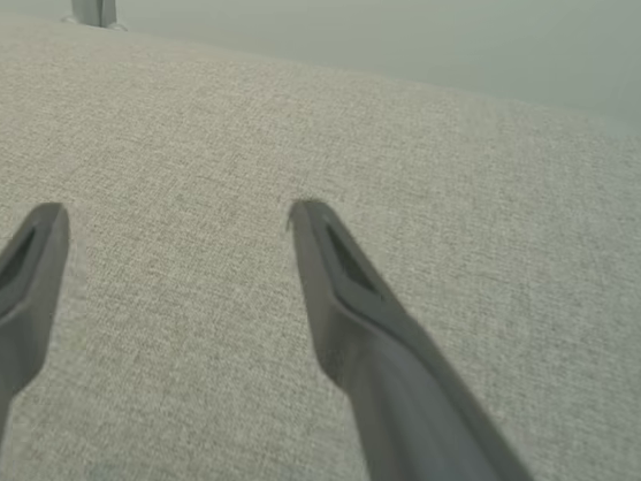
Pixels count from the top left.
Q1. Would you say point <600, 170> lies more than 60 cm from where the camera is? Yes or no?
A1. no

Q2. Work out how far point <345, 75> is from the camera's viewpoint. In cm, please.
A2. 35.2 cm

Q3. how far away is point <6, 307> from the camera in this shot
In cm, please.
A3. 7.5 cm

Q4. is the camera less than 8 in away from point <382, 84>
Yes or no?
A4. no

